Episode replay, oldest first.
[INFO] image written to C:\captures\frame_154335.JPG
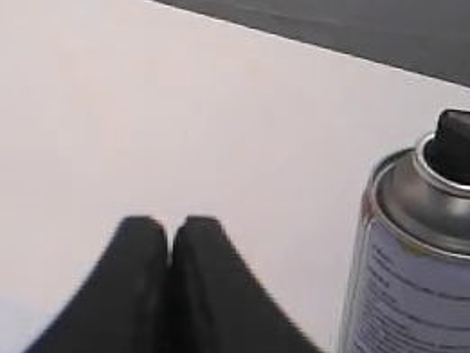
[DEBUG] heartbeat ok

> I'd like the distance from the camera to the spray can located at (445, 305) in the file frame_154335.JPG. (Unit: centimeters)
around 30.2 cm
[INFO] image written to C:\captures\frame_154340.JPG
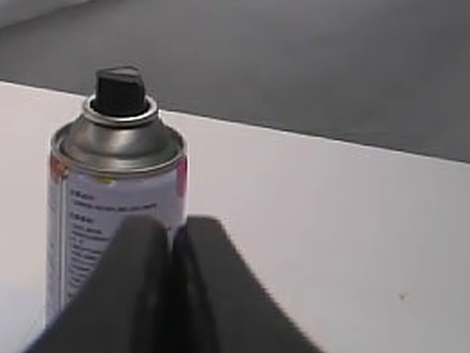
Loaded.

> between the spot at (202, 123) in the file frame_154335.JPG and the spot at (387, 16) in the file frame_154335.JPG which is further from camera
the spot at (387, 16) in the file frame_154335.JPG
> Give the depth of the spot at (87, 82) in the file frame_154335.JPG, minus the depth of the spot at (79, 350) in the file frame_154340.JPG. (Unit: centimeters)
49.8 cm
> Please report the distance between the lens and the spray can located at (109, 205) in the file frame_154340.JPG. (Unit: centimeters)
around 34.8 cm
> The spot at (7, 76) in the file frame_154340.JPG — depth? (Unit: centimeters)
around 106.0 cm
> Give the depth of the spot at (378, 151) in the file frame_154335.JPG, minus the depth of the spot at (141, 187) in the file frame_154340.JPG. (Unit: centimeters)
20.0 cm
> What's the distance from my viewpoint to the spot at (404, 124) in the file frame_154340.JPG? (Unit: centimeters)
around 103.9 cm
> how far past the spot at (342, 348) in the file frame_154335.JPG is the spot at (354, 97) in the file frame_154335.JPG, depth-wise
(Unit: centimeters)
around 24.0 cm
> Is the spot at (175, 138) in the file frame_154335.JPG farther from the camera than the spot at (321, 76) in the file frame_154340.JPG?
nope
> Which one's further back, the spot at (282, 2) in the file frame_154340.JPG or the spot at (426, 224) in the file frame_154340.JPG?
the spot at (282, 2) in the file frame_154340.JPG
